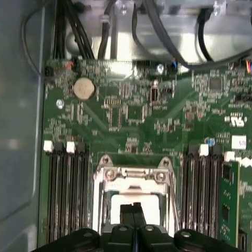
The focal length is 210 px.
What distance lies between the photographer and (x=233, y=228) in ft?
0.533

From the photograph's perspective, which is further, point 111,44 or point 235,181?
point 111,44

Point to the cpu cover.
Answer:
(133,176)

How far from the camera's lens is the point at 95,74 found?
0.200 meters

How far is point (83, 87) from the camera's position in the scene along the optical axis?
19.3 centimetres

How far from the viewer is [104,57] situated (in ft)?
0.703

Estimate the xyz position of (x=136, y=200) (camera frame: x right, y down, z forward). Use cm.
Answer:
(0.9, 6.6, 18.4)

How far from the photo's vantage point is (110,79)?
0.653 feet

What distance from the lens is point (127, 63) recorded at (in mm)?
199

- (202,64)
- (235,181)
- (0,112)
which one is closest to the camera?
(0,112)

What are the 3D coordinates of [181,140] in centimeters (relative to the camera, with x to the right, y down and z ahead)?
(5.2, 1.4, 19.5)

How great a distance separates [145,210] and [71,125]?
103 mm

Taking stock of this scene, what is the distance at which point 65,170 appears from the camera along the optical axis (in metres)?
0.192

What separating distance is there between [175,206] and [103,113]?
0.356 ft

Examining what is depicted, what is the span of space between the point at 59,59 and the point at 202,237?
18.7 centimetres

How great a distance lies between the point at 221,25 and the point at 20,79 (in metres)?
0.198

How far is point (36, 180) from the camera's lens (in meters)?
0.192

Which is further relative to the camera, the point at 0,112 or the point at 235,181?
the point at 235,181
